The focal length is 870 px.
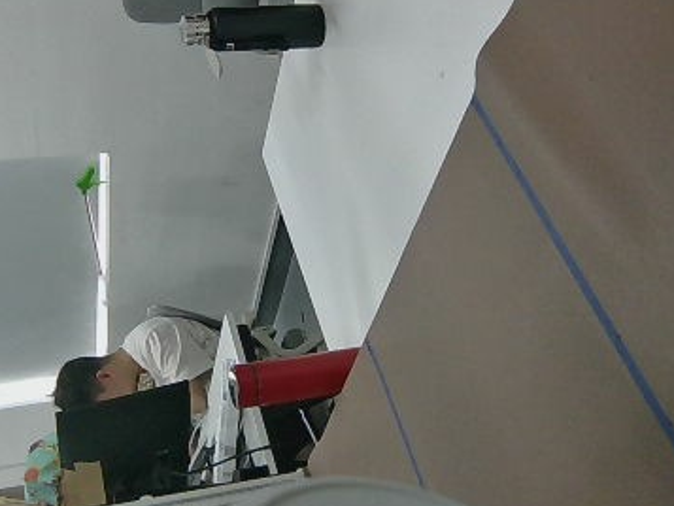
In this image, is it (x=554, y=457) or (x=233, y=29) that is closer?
(x=554, y=457)

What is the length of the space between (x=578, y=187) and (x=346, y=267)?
765 mm

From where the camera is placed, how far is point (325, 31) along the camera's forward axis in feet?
4.547

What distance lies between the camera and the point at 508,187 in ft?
2.487

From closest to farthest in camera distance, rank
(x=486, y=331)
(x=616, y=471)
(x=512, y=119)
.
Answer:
1. (x=616, y=471)
2. (x=512, y=119)
3. (x=486, y=331)

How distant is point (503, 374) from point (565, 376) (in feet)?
0.305

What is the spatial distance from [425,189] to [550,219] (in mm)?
424

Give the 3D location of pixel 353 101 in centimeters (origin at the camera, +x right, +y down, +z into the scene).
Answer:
(2.5, -22.9, 131.0)

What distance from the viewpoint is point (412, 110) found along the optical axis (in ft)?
3.725

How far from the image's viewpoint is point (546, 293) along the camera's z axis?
72.4 cm

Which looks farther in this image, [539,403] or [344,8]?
[344,8]

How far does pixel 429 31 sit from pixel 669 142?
0.541 metres

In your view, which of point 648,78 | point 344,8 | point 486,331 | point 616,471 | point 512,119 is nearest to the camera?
point 648,78

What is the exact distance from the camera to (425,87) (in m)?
1.096

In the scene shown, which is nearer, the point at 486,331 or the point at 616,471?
the point at 616,471

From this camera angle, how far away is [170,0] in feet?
8.390

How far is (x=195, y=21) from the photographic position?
4.375 ft

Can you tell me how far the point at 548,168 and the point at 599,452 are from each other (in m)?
0.220

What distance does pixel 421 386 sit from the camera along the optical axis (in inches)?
38.02

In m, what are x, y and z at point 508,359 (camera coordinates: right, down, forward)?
(0.151, 0.094, 0.793)

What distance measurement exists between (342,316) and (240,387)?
0.842ft

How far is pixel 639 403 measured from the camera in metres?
0.637

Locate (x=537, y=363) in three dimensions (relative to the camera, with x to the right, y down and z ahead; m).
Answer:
(0.166, 0.092, 0.751)
